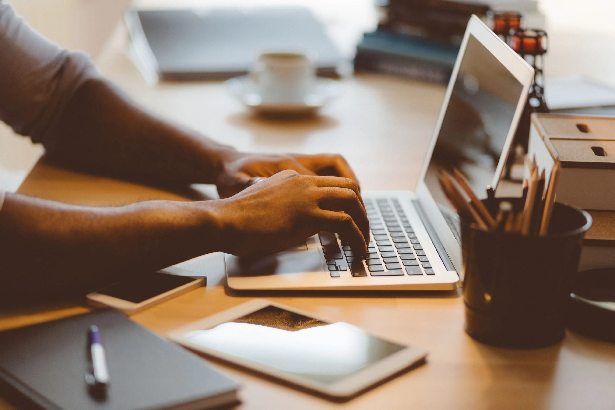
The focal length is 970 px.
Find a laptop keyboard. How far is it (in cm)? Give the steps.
Pixel: (381, 246)
Edge pixels: (325, 253), (418, 240)
Size in pixels = sqrt((418 - 325)**2 + (253 - 240)**2) = 94 px
Physical size ~ 8.8 cm
Distance = focal length * physical size / size in pixels = 970 * 8.8 / 94 = 90.8 cm
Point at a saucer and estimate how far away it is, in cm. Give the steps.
Pixel: (307, 106)
Edge pixels: (227, 89), (337, 95)
Size in pixels = sqrt((337 - 227)**2 + (95 - 89)**2) = 110 px
Physical size ~ 16.3 cm
Distance = focal length * physical size / size in pixels = 970 * 16.3 / 110 = 143.7 cm
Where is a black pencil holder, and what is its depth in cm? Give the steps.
Pixel: (521, 278)
Edge pixels: (488, 343), (560, 203)
Size in pixels = sqrt((560 - 488)**2 + (343 - 203)**2) = 157 px
Physical size ~ 12.1 cm
Distance = focal length * physical size / size in pixels = 970 * 12.1 / 157 = 74.8 cm
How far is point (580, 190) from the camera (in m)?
0.830
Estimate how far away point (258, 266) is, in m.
0.868
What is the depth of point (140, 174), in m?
1.112
